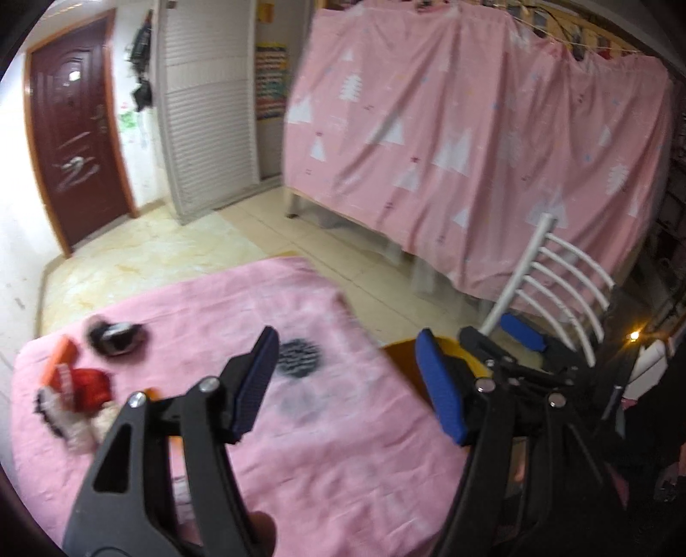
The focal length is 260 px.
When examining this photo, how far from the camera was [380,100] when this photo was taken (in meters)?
1.119

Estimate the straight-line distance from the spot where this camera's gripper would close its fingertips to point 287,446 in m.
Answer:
0.133

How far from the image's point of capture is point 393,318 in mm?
1280

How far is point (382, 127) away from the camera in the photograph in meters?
1.175

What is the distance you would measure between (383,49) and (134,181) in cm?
223.7

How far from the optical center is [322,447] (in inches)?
7.31

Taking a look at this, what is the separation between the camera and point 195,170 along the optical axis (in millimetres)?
1645

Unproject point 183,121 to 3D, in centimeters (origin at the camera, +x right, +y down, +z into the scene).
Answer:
(-113.1, -103.7, 134.8)

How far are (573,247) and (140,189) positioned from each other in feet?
9.263

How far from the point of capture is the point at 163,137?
1.305 metres

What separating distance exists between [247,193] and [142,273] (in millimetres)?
1127

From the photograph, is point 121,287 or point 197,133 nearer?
point 121,287

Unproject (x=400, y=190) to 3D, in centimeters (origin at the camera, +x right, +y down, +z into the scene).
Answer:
(26.2, -39.6, 124.8)

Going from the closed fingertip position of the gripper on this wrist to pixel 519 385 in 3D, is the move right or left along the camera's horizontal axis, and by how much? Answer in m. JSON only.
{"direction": "right", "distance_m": 0.104}

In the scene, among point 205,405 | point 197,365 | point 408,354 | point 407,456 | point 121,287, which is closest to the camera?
point 205,405

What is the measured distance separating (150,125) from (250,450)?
2.182 m

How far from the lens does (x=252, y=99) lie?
1.653m

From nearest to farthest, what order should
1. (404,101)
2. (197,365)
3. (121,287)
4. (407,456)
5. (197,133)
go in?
(407,456), (197,365), (404,101), (121,287), (197,133)

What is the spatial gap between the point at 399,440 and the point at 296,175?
66.24 inches

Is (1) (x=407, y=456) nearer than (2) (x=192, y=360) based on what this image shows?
Yes

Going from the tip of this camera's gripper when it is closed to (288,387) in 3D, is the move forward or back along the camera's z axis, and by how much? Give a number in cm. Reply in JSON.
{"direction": "forward", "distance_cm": 10.4}

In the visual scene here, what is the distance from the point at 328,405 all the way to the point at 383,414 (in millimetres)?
52

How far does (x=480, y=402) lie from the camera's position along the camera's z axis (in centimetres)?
7.0

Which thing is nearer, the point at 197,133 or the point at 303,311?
the point at 303,311

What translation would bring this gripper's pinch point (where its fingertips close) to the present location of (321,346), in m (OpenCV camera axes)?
(-0.027, 0.046, 0.145)

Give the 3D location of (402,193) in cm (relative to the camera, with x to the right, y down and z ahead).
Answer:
(27.2, -38.4, 124.5)

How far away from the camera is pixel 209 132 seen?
5.116ft
